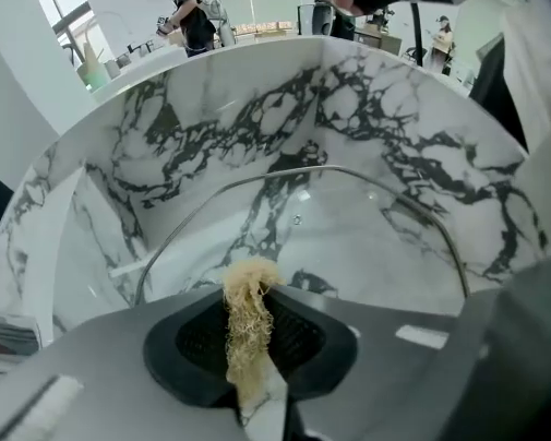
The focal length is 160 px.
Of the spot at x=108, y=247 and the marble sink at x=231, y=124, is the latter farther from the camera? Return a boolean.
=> True
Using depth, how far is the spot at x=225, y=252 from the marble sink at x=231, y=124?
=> 16.5 cm
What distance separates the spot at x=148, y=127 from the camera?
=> 13.3 cm
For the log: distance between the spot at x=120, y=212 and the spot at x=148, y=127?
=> 11.7 cm
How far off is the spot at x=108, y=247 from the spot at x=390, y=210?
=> 33.3 cm
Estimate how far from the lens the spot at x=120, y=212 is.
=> 15.8 cm
